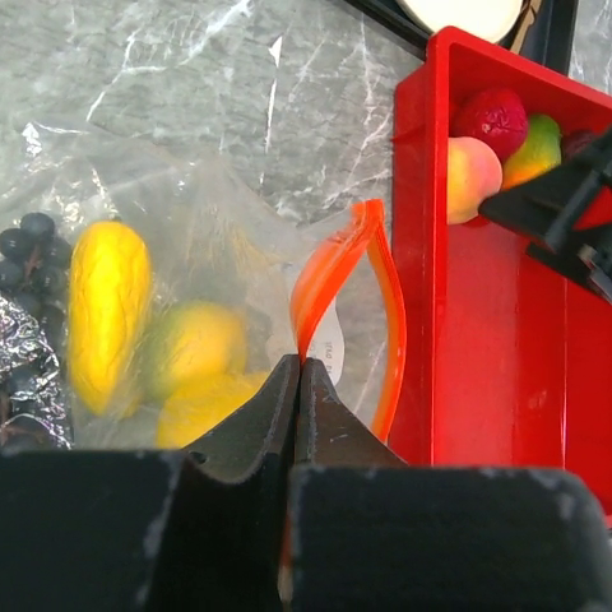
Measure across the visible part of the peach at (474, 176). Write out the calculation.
Actual size ≈ 6.3 cm
Edges: (474, 139), (474, 216)
Size in pixels = 216 - 139 = 77 px
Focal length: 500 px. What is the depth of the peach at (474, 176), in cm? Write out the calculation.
Distance = focal length × actual size / size in pixels = 500 × 6.3 / 77 = 40.9 cm
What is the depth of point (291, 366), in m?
0.13
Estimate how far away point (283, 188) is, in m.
0.40
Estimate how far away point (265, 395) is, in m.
0.11
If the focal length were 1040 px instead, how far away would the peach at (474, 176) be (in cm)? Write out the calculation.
Distance = focal length × actual size / size in pixels = 1040 × 6.3 / 77 = 85.1 cm
